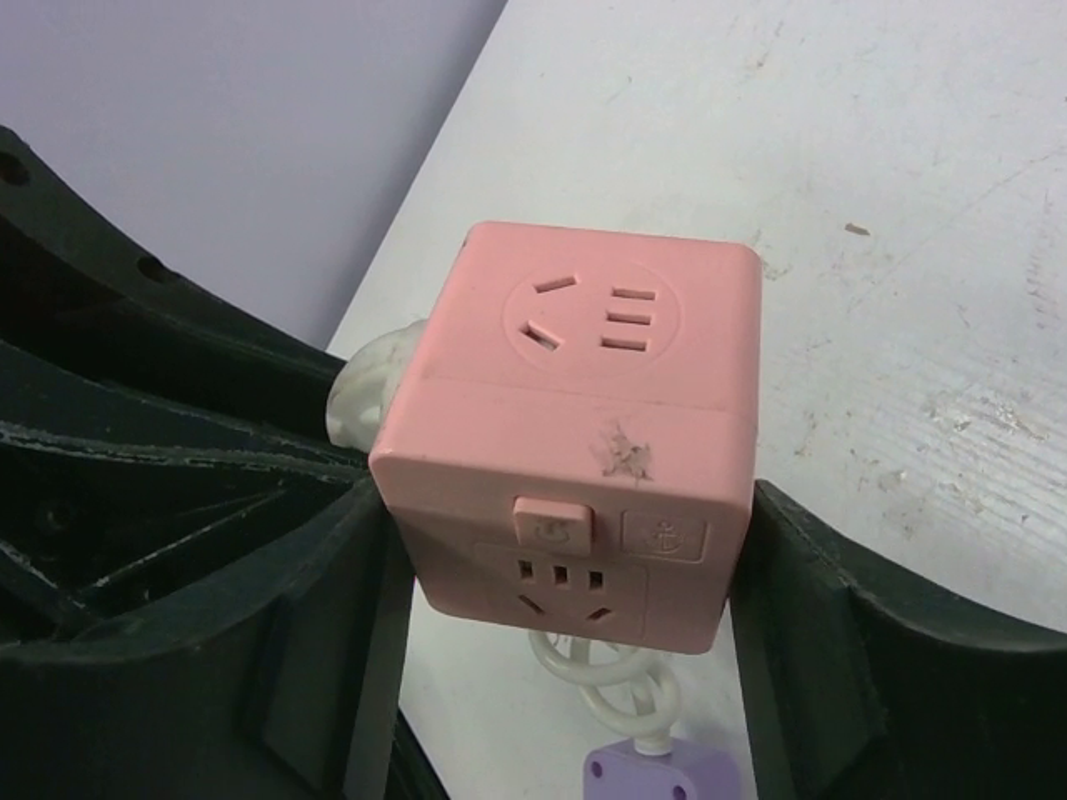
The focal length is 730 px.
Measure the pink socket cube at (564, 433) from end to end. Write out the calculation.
Physical size ≈ 7.4 cm
Opposite edges: (544, 629), (586, 230)
Size in pixels = sqrt((586 - 544)^2 + (629 - 230)^2) = 401 px
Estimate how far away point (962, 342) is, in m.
0.27
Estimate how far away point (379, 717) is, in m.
0.11
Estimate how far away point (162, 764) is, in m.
0.06
